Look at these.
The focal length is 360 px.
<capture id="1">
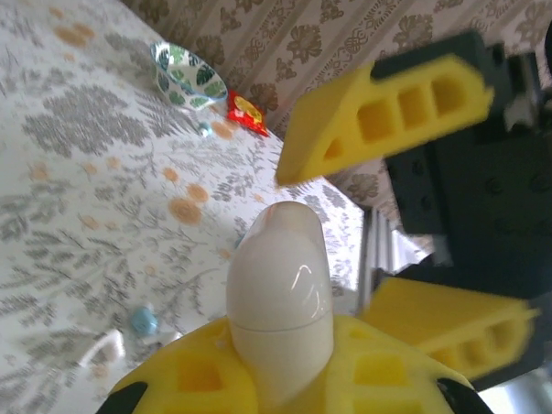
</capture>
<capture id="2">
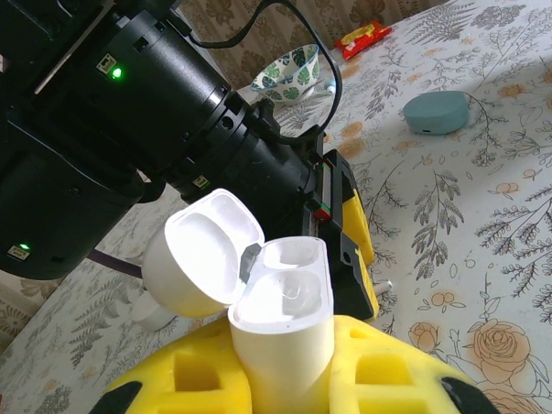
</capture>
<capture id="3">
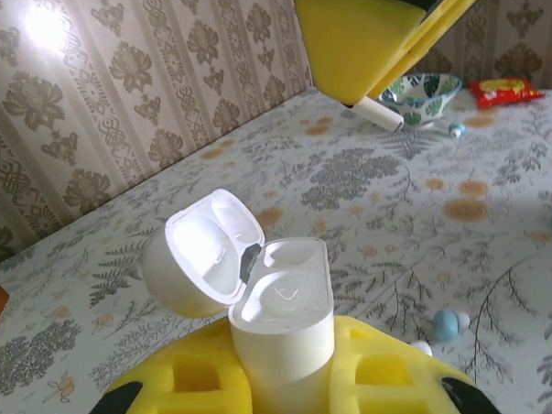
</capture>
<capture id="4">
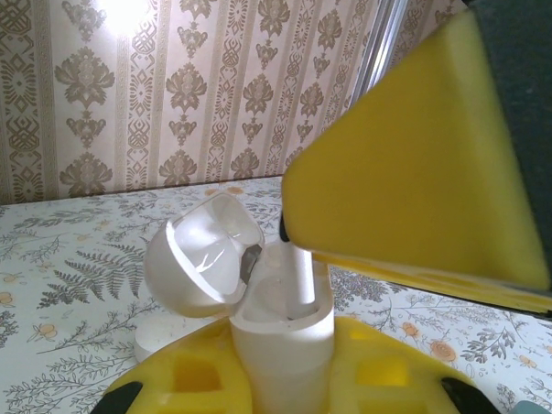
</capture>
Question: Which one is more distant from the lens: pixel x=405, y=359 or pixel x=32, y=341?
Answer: Pixel x=32, y=341

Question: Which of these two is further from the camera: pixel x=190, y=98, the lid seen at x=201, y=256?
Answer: Pixel x=190, y=98

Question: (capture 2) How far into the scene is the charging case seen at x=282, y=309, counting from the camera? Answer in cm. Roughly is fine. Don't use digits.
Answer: Seven centimetres

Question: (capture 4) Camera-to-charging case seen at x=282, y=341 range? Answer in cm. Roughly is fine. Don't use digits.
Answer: Six centimetres

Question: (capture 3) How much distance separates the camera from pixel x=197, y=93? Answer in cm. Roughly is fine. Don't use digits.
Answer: Sixty-three centimetres

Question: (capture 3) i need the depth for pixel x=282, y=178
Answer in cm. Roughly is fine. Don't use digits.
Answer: Forty-eight centimetres

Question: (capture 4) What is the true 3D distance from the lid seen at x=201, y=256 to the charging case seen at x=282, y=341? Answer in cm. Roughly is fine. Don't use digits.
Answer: Two centimetres

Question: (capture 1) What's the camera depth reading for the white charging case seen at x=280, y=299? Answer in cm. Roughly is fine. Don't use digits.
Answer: Six centimetres

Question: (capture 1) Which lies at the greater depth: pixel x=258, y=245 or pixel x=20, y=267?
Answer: Pixel x=20, y=267

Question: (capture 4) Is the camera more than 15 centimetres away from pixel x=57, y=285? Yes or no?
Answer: Yes

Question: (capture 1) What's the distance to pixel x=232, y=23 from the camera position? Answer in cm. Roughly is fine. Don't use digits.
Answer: Sixty-nine centimetres

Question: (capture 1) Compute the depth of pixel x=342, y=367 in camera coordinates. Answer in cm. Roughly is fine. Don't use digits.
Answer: Six centimetres

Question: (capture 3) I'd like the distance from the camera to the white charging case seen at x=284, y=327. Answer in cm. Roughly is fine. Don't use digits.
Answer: Six centimetres

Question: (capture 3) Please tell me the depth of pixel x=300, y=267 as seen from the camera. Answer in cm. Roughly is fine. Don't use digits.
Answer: Nine centimetres

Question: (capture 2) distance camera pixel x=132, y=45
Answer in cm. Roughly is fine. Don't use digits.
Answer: Fourteen centimetres

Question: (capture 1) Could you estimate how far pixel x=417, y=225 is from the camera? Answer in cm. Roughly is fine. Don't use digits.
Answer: Sixteen centimetres

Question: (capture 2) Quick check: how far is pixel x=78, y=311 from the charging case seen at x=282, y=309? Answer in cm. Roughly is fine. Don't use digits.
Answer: Forty-eight centimetres

